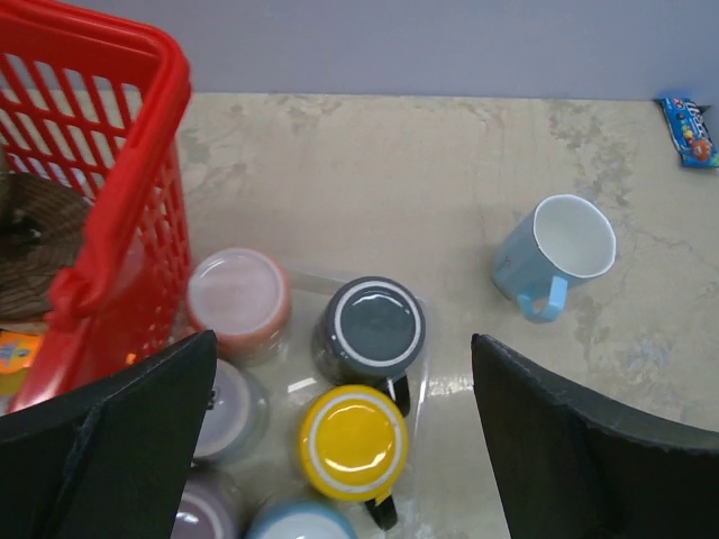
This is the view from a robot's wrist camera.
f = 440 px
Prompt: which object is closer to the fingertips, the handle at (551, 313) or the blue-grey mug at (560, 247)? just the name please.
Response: handle

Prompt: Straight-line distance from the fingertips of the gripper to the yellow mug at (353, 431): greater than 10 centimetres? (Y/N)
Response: Y

